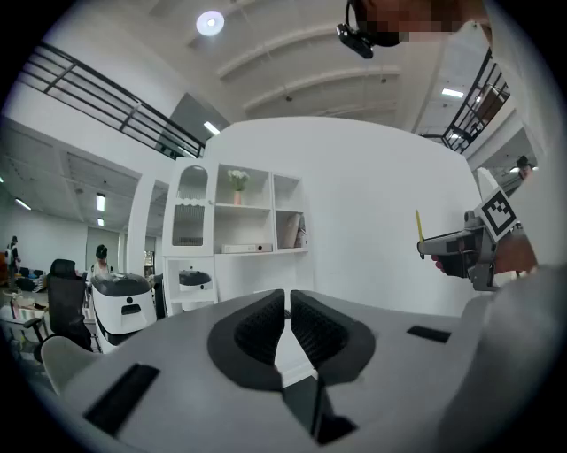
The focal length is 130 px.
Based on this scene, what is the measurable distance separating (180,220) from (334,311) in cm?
88.3

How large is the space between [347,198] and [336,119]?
114.0cm

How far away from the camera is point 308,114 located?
3.158 metres

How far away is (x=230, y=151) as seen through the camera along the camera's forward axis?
1.958 m

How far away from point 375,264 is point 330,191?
76.9 centimetres

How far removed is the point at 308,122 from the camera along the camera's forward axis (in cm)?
154.4

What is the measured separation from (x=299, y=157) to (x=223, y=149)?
4.903 ft

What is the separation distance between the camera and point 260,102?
3728 mm

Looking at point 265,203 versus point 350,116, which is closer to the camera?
point 265,203

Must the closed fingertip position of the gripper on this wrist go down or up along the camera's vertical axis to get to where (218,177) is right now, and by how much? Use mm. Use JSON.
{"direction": "up", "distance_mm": 415}

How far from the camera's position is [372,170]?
3.669ft

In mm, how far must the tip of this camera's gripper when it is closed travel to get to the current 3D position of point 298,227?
919

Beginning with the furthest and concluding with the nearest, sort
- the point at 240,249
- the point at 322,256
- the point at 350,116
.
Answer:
1. the point at 350,116
2. the point at 322,256
3. the point at 240,249

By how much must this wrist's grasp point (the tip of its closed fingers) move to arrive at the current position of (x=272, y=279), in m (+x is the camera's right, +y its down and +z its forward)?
(-0.140, 0.514, 1.222)

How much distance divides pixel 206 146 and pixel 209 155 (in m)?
0.433

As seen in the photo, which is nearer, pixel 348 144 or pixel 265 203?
pixel 265 203

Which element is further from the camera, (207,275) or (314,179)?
(207,275)

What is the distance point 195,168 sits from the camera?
0.754 m

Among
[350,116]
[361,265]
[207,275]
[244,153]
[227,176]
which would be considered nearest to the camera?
[227,176]

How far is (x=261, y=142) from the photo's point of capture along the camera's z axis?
1.741 meters

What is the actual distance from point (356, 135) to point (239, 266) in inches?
80.67

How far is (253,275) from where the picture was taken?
141.9 centimetres

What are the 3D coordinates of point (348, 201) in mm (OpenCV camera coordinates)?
(586, -218, 1160)

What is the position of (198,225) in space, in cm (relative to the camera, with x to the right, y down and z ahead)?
(-51.1, 0.2, 71.4)

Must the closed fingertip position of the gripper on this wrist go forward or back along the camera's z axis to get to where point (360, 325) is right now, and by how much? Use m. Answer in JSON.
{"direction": "back", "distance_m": 0.057}

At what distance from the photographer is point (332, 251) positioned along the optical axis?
113.6 centimetres

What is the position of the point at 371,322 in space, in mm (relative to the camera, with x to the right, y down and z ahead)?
(45, 51, 54)
